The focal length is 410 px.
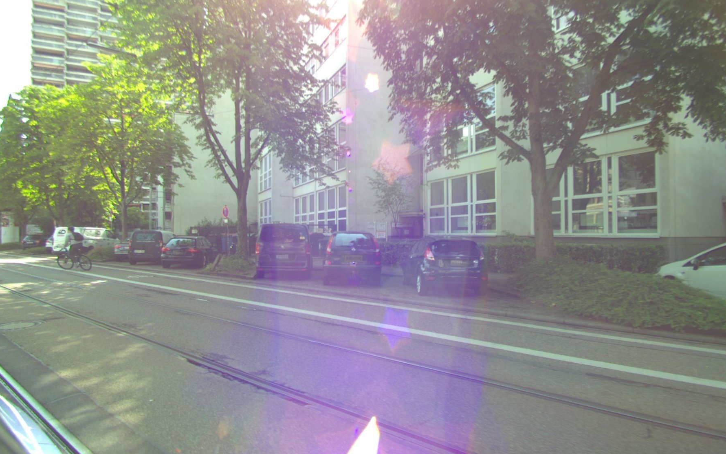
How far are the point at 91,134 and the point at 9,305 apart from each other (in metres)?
17.5

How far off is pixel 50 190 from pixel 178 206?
10348 mm

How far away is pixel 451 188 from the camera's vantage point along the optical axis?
817 inches

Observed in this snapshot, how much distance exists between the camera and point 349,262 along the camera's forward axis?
11.3 meters

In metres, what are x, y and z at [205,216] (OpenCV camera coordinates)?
(-14.18, -0.95, 36.14)

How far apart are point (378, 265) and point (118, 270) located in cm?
1283

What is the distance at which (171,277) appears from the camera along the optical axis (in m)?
14.6

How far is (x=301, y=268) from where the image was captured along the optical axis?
43.0 feet

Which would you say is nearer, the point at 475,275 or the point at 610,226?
the point at 475,275

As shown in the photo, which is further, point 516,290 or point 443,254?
point 516,290

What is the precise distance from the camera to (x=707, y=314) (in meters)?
6.44

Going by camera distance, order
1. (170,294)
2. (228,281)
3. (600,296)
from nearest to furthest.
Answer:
(600,296), (170,294), (228,281)

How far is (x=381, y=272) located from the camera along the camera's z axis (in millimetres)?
11488

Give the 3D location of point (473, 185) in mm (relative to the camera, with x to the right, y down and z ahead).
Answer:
(5147, -1899, 19211)

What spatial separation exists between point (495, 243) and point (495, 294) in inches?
229

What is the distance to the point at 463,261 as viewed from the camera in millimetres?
9614

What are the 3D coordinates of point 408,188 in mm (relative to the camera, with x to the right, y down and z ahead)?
(2699, -2255, 24251)

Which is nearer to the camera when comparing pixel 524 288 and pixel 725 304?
pixel 725 304

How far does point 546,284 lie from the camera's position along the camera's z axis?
30.5ft

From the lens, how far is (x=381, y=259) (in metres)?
11.4

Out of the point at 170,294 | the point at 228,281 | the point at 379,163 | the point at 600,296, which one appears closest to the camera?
the point at 600,296

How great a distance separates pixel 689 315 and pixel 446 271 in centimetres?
433

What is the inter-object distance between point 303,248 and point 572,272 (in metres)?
7.72
